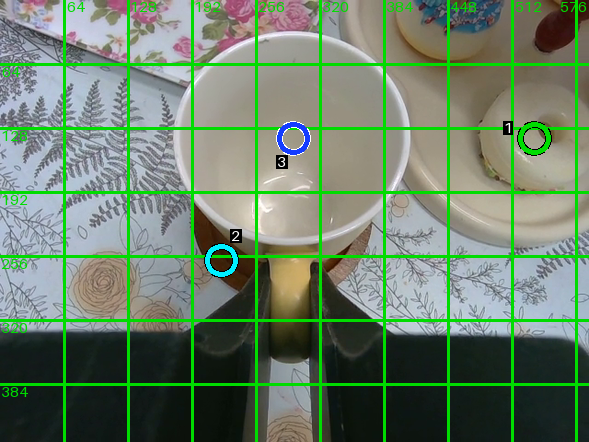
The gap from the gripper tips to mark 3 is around 2.6 inches.
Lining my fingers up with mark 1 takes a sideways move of 5.6 inches to the right.
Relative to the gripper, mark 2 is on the left.
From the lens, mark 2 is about 8.4 inches away.
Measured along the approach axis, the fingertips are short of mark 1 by 3.7 inches.
